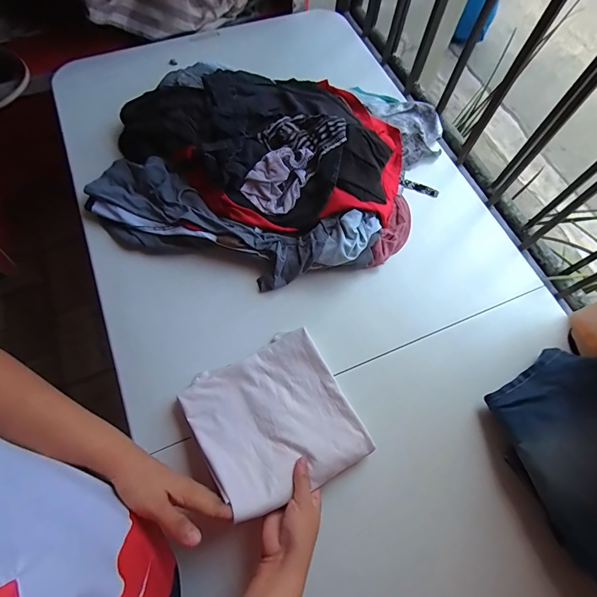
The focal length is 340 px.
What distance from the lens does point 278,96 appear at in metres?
0.712

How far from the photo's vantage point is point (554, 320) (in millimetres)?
601

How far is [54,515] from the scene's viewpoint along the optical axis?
9.37 inches

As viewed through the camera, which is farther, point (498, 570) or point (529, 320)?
point (529, 320)

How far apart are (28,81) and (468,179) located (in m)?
1.067

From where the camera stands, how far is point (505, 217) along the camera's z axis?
734mm

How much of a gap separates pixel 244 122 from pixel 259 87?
13.8cm

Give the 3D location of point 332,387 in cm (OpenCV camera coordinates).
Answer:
(5.3, 13.8, 53.5)

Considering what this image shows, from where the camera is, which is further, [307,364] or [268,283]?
[268,283]

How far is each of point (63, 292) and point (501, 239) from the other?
1.450 meters

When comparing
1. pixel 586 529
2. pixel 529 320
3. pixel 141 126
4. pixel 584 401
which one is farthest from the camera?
pixel 141 126

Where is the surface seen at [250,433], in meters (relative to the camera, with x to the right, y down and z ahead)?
(-0.068, 0.190, 0.487)

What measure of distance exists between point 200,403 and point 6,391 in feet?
0.788

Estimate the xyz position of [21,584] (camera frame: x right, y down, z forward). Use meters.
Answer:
(-0.148, 0.153, 0.184)

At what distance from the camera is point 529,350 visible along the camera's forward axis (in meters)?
0.563

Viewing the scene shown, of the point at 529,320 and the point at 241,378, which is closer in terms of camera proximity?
the point at 241,378

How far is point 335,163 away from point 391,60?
493 millimetres

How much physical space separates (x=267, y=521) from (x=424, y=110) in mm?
836

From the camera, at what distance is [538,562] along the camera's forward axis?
0.490m

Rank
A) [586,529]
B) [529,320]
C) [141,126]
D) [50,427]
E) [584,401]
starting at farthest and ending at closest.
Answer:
1. [141,126]
2. [529,320]
3. [584,401]
4. [586,529]
5. [50,427]

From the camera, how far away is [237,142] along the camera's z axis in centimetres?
62.7

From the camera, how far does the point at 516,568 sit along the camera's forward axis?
0.503 m

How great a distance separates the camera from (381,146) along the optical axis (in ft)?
2.091
